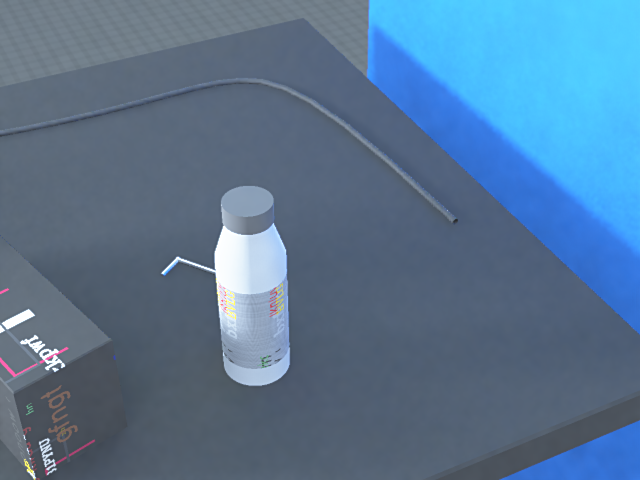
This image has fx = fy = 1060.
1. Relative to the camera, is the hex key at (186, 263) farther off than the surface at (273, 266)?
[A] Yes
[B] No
[A] Yes
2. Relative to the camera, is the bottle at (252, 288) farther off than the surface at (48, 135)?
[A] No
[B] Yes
[A] No
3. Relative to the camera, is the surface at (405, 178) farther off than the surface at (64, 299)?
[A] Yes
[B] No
[A] Yes
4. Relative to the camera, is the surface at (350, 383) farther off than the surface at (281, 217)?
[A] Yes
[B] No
[B] No
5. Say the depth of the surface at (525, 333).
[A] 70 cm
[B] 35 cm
[A] 70 cm
